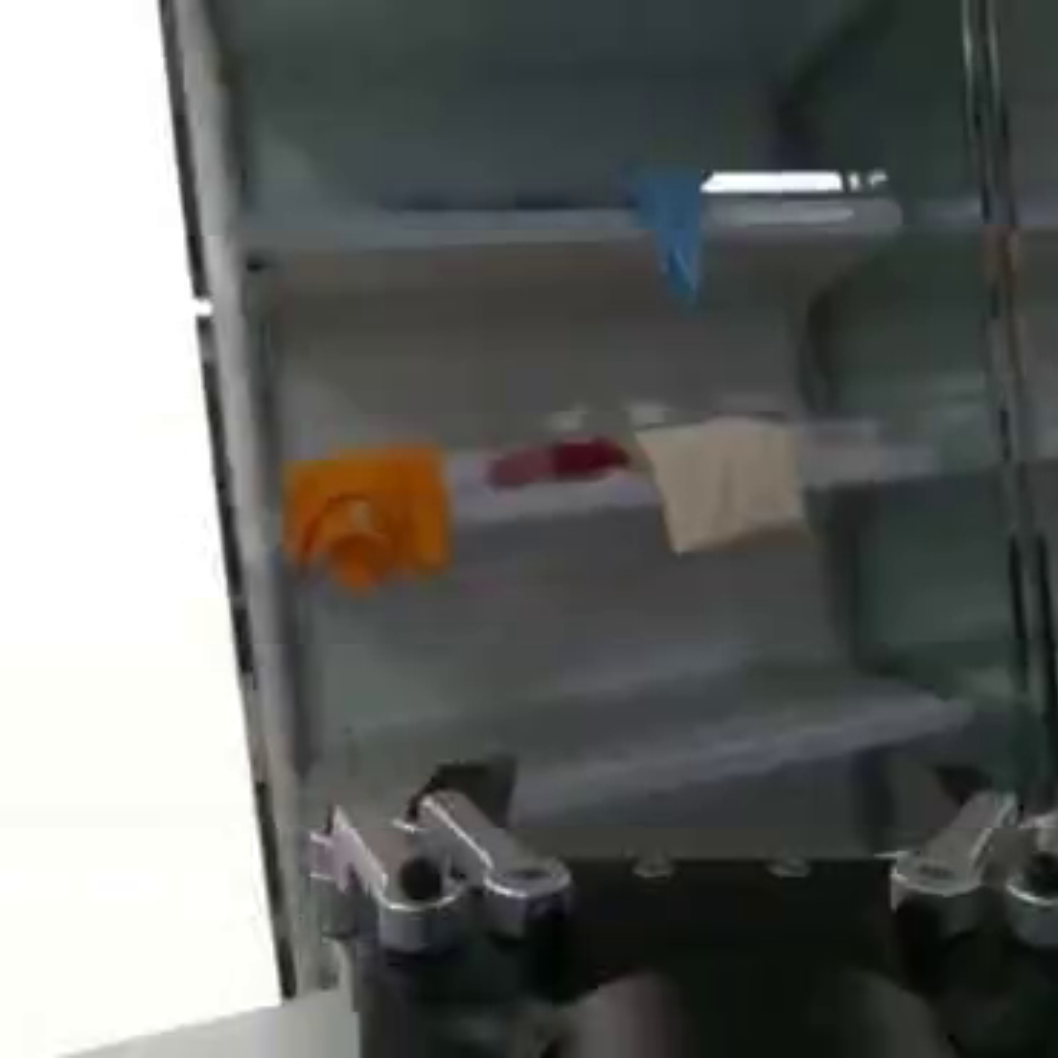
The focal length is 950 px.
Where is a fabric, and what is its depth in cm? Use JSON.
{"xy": [723, 461], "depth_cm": 121.9}
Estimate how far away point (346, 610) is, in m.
1.442
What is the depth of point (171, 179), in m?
1.543
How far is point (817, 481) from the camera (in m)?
1.273
